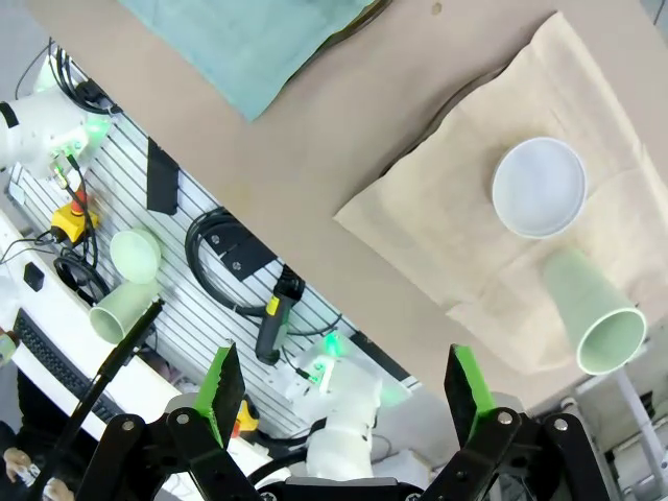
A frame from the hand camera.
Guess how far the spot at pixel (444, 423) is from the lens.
About 176.9 cm

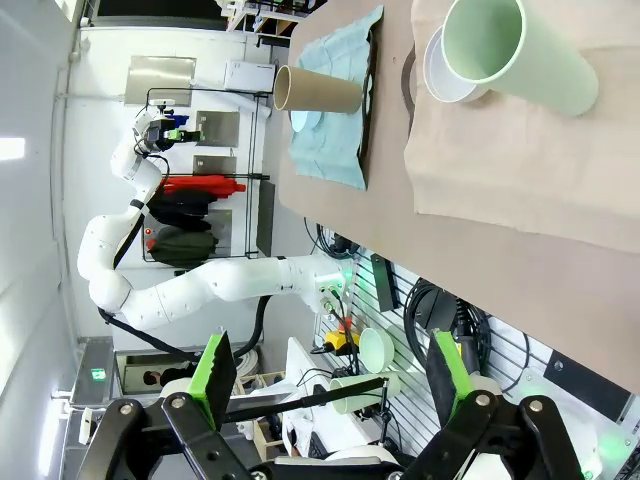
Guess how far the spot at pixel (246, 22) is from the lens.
About 307.9 cm

